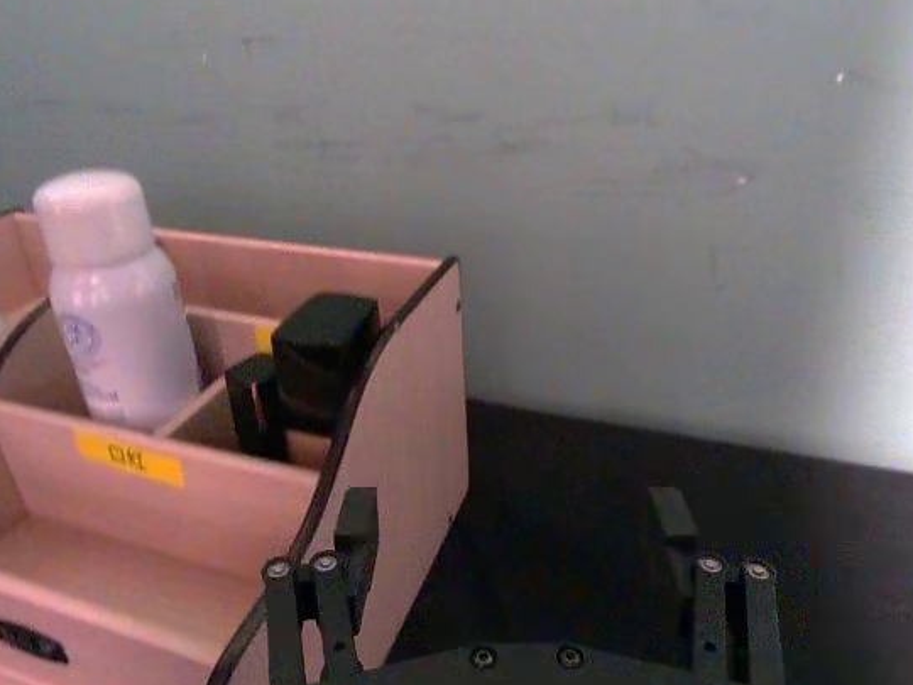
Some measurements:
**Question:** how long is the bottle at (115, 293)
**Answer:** 10.1 cm

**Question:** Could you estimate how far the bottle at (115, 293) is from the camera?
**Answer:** 24.0 cm

